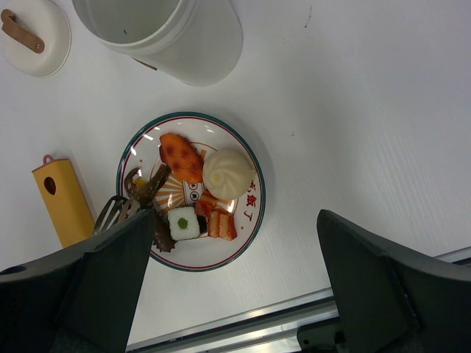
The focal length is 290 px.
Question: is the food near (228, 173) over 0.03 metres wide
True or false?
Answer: True.

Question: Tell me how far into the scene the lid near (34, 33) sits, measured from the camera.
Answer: 38.7 centimetres.

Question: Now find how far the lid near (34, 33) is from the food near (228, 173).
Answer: 33.5 centimetres.

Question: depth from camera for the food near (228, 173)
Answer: 31.7 centimetres.

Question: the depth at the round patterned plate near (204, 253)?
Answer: 36.8 centimetres.

